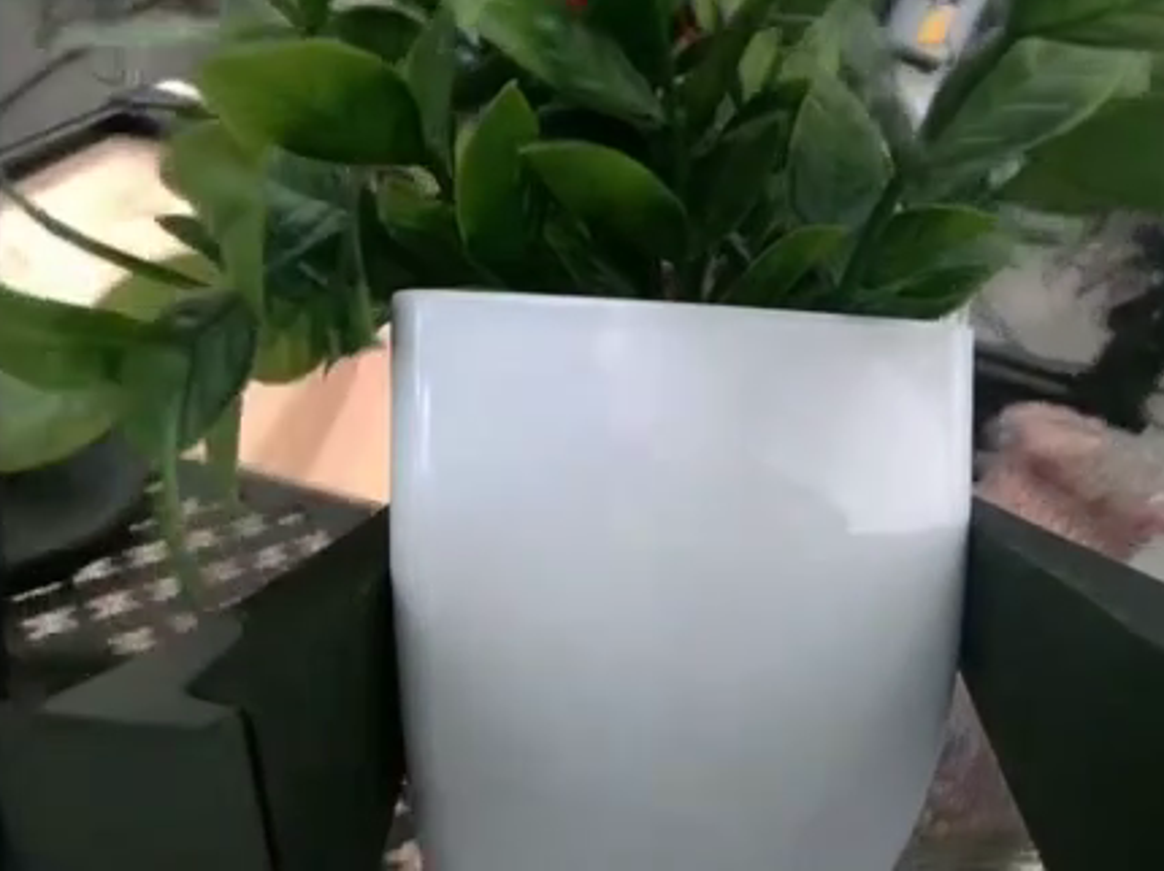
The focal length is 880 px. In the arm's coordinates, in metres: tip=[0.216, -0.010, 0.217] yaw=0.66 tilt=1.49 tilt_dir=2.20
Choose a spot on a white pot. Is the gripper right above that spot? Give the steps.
White pot: at (678, 577)
Where the gripper would land: (697, 546)
Offset right in the image ≈ -0.009 m
Offset up in the image ≈ -0.027 m
Image right, in the arm's axes = (cos(yaw), sin(yaw)) = (cos(0.66), sin(0.66)) = (0.790, 0.613)
Image up, in the arm's axes = (-sin(yaw), cos(yaw)) = (-0.613, 0.790)
Move = offset right · image right + offset up · image up = -0.009 · (0.790, 0.613) + (-0.027) · (-0.613, 0.790) = (0.009, -0.027) m
Target = tip + move = (0.216, -0.010) + (0.009, -0.027) = (0.225, -0.037) m
Distance to move = √(0.009² + (-0.027)²) = 0.028 m
Lined up (within 0.02 m)? 0.028 ≥ 0.02, so no
